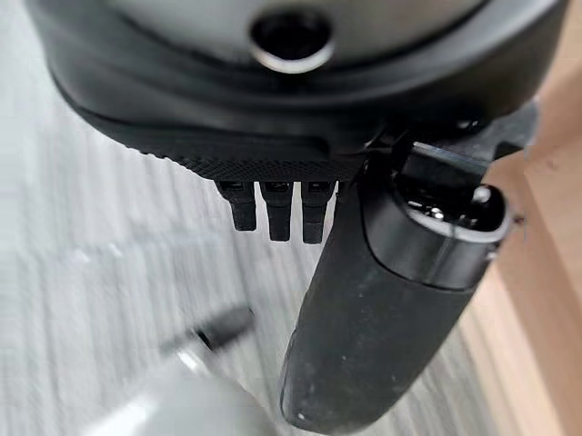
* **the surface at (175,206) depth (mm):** 578
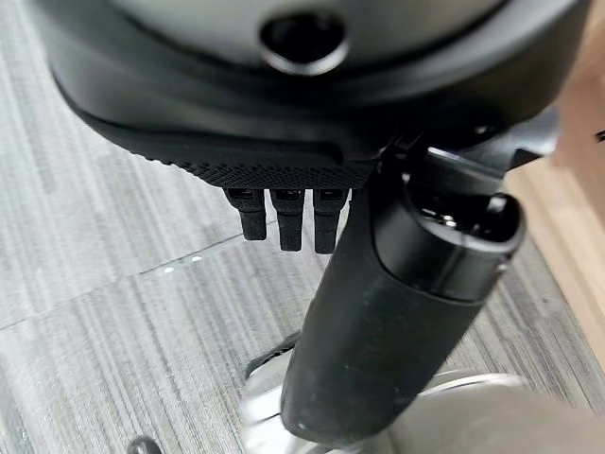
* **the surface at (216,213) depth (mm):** 580
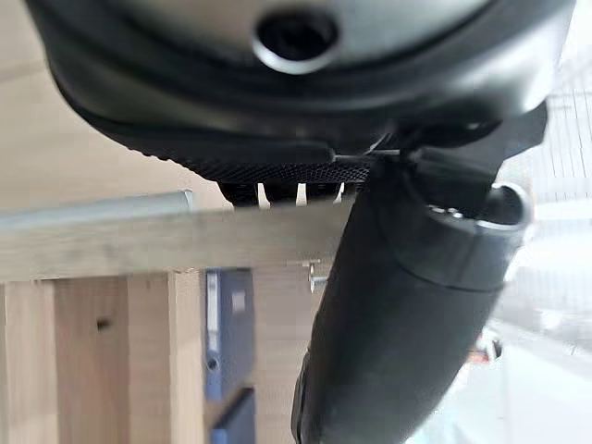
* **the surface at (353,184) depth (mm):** 95
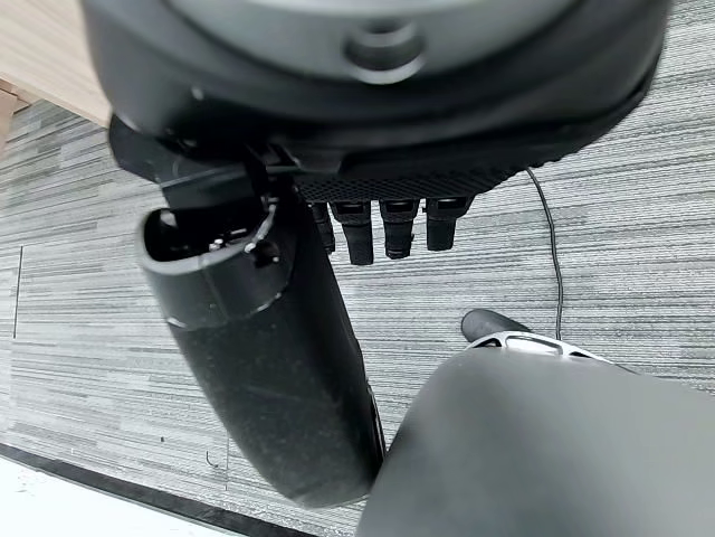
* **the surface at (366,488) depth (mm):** 89
